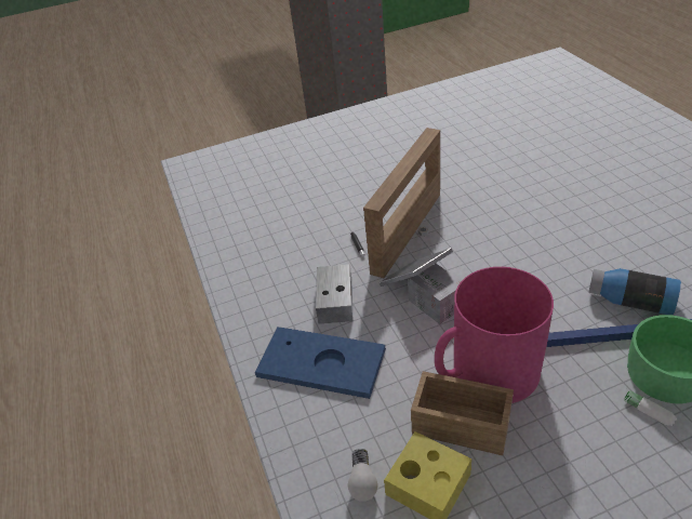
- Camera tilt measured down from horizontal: 41 deg
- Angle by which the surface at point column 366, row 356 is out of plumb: 90 deg
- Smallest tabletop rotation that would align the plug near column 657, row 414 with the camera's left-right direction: 44 deg
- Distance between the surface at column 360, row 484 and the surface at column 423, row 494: 2 inches
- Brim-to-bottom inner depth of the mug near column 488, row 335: 4 inches
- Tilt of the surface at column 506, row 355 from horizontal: 90 deg
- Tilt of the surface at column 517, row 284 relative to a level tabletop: 90 deg
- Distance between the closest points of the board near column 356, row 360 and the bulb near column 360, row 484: 3 inches
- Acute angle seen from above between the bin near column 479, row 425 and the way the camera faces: 66 deg
